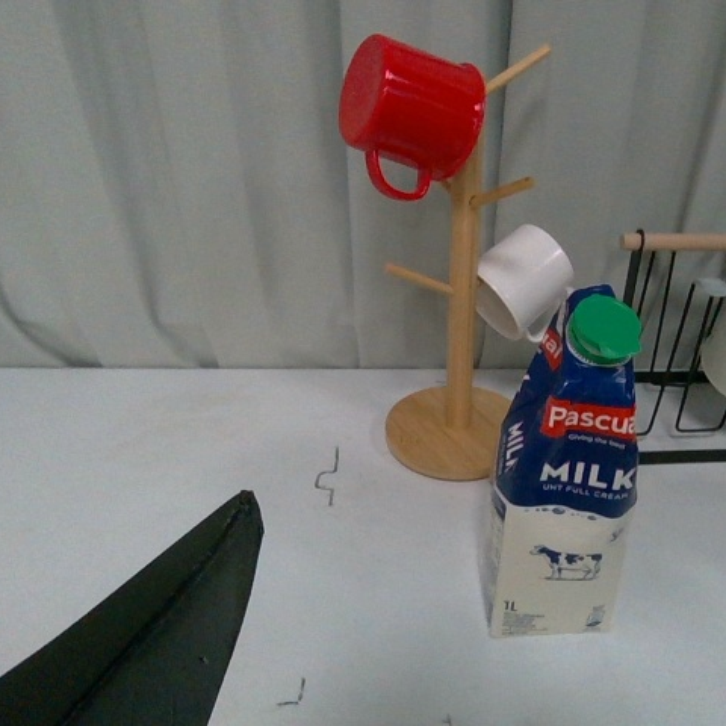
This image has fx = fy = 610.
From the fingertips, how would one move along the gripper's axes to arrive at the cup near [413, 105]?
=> Left 2.5 centimeters / up 2.9 centimeters / forward 30.2 centimeters.
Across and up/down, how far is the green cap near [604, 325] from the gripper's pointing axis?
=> Right 6.3 centimeters / down 4.6 centimeters.
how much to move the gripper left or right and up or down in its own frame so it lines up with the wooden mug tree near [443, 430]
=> Left 0.6 centimeters / down 23.5 centimeters.
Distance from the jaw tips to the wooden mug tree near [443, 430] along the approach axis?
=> 35.0 centimeters.
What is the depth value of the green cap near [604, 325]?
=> 26.5 centimeters.
